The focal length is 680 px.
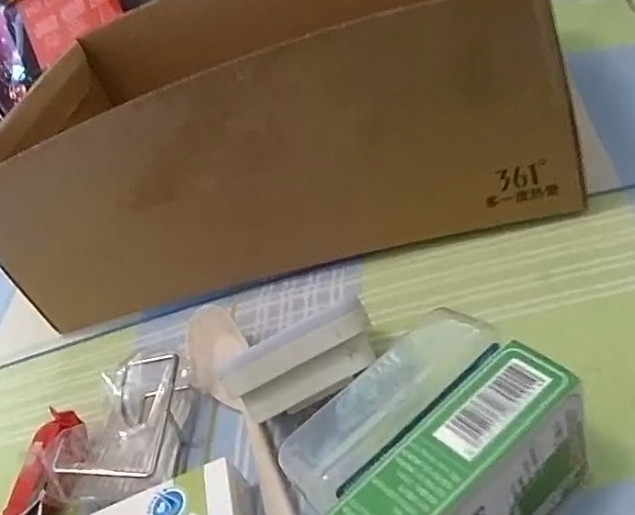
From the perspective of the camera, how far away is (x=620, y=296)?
288 millimetres

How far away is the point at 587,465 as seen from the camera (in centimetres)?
21.9

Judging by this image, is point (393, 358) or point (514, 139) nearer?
point (393, 358)

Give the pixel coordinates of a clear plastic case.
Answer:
[390,404]

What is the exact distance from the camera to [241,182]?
0.345m

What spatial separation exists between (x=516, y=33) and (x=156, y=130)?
0.561ft

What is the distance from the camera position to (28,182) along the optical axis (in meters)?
0.353

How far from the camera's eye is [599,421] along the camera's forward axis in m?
0.243

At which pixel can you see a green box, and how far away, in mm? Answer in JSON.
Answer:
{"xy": [434, 513], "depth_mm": 179}

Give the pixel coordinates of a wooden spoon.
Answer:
(269,477)

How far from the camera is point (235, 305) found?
39.0cm

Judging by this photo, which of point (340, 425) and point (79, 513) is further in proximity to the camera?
point (79, 513)

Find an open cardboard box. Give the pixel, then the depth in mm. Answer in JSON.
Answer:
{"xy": [297, 155], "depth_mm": 333}

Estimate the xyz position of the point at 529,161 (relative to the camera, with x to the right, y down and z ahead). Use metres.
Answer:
(0.100, -0.050, 0.321)

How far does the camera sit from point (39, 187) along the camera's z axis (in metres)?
0.355

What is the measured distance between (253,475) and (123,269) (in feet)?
0.528

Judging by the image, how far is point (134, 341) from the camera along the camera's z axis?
40.6 centimetres

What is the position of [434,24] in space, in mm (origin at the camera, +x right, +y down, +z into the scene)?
(46, -102, 280)

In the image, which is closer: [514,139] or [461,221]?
[514,139]

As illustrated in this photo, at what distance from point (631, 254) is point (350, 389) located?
164mm

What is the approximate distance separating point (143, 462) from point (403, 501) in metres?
0.149
